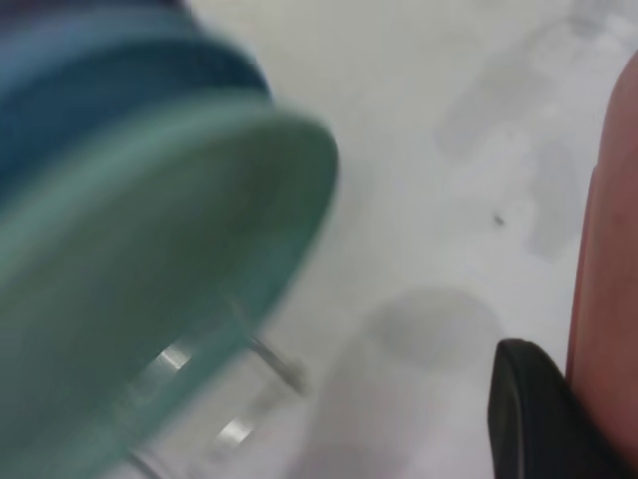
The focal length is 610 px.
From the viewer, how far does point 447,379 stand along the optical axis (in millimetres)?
304

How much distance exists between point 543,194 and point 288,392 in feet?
0.571

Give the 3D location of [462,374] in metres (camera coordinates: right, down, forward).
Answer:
(0.067, 0.063, 0.304)

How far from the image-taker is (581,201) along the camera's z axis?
334mm

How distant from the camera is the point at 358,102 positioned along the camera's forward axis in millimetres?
360

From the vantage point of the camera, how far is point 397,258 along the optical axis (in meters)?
0.326

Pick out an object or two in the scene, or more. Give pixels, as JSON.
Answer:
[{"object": "teal-green plate", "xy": [130, 289]}, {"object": "silver wire rack", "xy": [276, 363]}]

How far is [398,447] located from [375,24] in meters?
0.248

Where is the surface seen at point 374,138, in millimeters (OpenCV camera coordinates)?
(28, -63, 352)

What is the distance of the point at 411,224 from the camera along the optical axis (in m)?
0.333

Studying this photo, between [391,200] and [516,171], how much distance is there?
0.072m

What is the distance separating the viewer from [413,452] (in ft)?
0.957

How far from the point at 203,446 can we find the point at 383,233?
141 millimetres

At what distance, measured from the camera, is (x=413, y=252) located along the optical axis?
327 mm

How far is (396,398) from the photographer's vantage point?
11.83 inches
